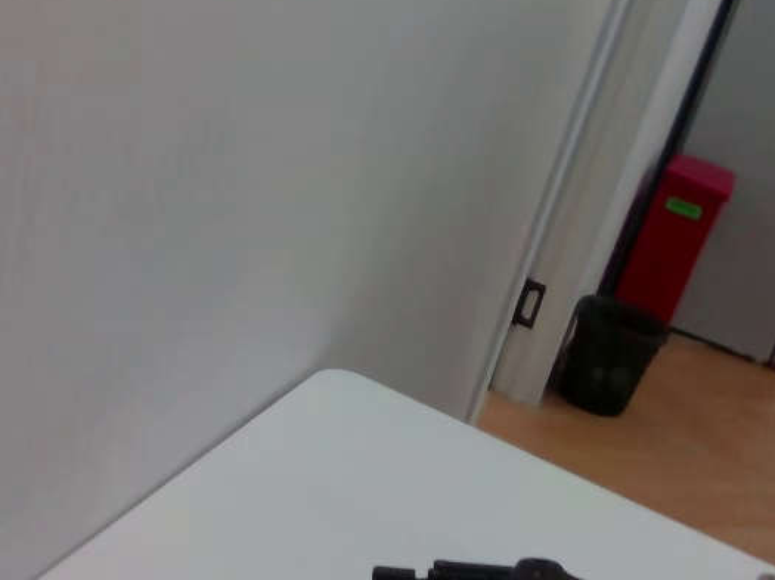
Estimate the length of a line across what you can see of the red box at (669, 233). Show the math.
Real size ≈ 17.5 cm
Edge pixels: (644, 221), (700, 248)
Size in the image = √((700 − 644)² + (248 − 221)²) = 62 px
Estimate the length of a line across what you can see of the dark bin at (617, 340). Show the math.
Real size ≈ 31.6 cm
Edge pixels: (588, 409), (630, 304)
Size in the image = √((630 − 588)² + (409 − 304)²) = 113 px
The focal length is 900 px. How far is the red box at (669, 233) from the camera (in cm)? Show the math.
Distance = focal length × real size / size in the image = 900 × 17.5 / 62 = 254.0 cm
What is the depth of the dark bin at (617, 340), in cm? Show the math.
Distance = focal length × real size / size in the image = 900 × 31.6 / 113 = 251.7 cm
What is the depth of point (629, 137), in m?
2.075
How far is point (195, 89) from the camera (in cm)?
42.0
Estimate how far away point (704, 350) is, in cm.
304.0
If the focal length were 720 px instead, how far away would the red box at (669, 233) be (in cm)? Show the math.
Distance = focal length × real size / size in the image = 720 × 17.5 / 62 = 203.2 cm
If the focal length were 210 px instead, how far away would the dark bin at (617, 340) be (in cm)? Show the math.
Distance = focal length × real size / size in the image = 210 × 31.6 / 113 = 58.7 cm
